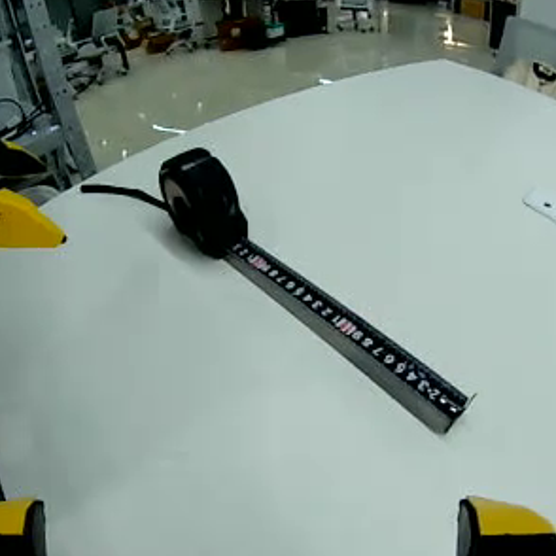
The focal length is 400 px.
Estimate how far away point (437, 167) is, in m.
0.437
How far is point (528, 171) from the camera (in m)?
0.429
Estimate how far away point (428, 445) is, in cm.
22.8
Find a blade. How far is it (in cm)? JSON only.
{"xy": [343, 335], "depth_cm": 27.5}
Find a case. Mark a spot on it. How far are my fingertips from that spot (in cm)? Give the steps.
Where the fingertips would meet: pixel (269, 498), depth ≈ 12.5 cm
Case: pixel (201, 195), depth ≈ 32.2 cm
Forward = object depth - fingertip depth = 32.2 - 12.5 = 19.7 cm
Right of the fingertips ≈ -5.1 cm
Down from the fingertips ≈ -16.2 cm
Distance = √(forward² + right² + down²) = √(19.7² + (-5.1)² + (-16.2)²) = 26.0 cm
